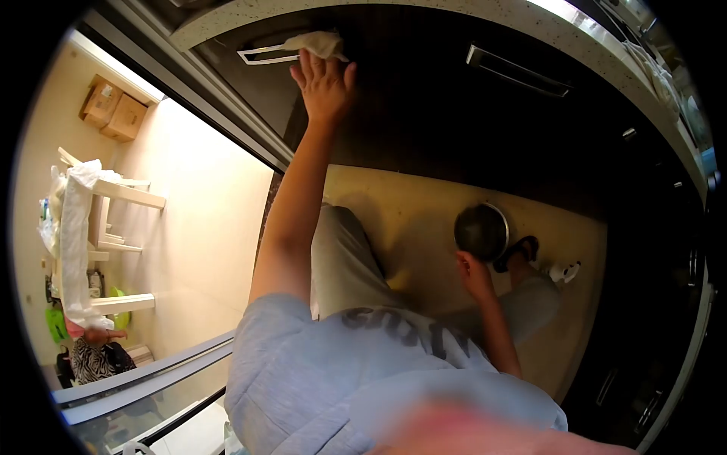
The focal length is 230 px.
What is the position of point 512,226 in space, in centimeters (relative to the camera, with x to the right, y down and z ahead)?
(62.0, -2.2, 86.0)

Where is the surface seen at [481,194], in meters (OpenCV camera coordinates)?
(0.472, -0.158, 0.875)

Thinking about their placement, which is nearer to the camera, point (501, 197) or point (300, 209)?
point (300, 209)

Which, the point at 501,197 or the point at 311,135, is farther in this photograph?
the point at 501,197

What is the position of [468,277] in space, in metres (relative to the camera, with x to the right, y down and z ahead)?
(0.211, 0.096, 0.453)

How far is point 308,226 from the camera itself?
322mm

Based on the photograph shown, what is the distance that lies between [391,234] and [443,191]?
27.3 cm

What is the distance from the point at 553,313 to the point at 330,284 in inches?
21.99

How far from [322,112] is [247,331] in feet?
1.021

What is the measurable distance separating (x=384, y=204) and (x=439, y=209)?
0.218 m

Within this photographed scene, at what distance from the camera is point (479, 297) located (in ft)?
1.361

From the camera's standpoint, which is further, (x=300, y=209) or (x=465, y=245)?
(x=465, y=245)

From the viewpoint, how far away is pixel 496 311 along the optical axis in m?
0.393

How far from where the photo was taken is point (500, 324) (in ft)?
1.235

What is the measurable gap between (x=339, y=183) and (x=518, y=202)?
775mm

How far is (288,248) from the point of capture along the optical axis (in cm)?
29.0

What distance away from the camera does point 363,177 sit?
3.061 ft

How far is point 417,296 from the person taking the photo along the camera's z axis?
884mm

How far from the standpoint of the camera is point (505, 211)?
864 mm

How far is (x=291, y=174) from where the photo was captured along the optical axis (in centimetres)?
31.6

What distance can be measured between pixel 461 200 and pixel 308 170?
71.7 centimetres
